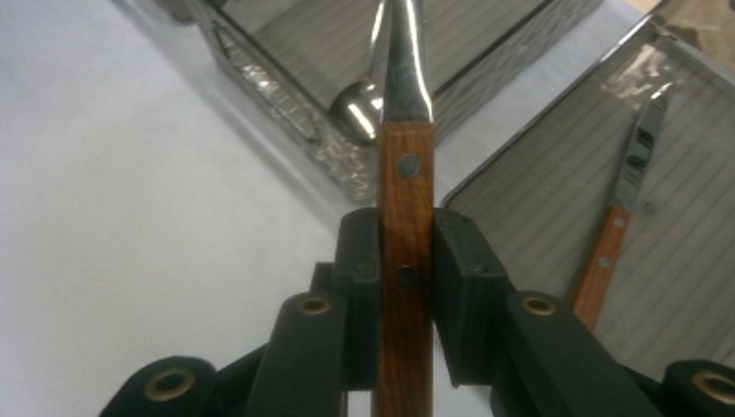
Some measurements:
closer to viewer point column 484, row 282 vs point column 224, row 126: point column 484, row 282
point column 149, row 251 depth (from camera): 22.7 cm
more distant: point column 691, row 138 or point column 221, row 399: point column 691, row 138
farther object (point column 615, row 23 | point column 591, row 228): point column 615, row 23
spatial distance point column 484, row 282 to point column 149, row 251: 21.4 cm
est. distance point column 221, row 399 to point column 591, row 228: 23.9 cm
